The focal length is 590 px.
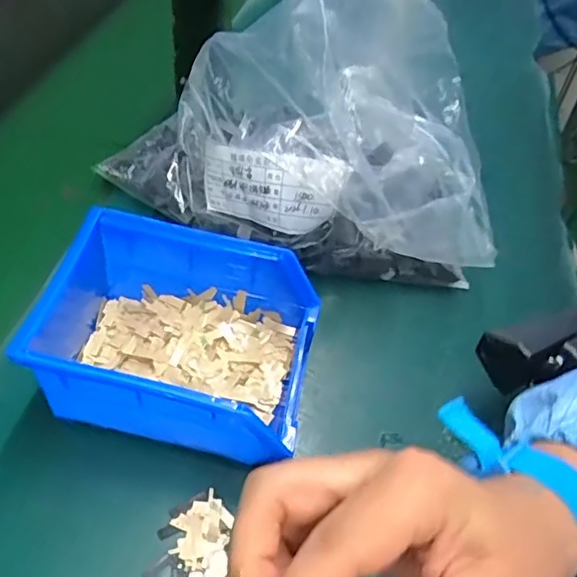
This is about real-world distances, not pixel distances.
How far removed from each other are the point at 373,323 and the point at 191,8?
0.30m

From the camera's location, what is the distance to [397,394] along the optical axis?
371 millimetres

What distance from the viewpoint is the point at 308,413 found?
346mm

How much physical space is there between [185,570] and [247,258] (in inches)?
6.48

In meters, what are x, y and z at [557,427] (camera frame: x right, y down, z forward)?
(0.118, 0.062, 0.263)

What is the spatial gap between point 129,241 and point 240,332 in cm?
8.3

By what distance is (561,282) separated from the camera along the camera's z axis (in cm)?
44.7

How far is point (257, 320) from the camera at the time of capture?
360mm

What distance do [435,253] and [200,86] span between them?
0.20 metres

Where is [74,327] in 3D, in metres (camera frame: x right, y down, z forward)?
(-0.129, 0.024, 0.348)

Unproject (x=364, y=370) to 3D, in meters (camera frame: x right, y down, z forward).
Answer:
(0.048, 0.053, 0.379)

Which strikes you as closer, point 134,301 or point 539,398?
point 539,398

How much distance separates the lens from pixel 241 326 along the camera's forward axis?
1.146 feet

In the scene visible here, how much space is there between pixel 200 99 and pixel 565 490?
32.5 centimetres

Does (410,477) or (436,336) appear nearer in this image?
(410,477)

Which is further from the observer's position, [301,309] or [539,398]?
[301,309]

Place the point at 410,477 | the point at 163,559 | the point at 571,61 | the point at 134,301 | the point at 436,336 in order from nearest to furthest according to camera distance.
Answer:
the point at 410,477, the point at 163,559, the point at 134,301, the point at 436,336, the point at 571,61

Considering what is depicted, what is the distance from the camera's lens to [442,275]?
43.2 cm

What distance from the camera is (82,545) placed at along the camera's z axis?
278 mm

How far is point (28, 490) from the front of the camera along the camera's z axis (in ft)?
0.94

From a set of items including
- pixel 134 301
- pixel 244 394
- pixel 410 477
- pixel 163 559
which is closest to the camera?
pixel 410 477

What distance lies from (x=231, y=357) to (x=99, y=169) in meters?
0.21

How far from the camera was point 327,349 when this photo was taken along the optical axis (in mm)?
379
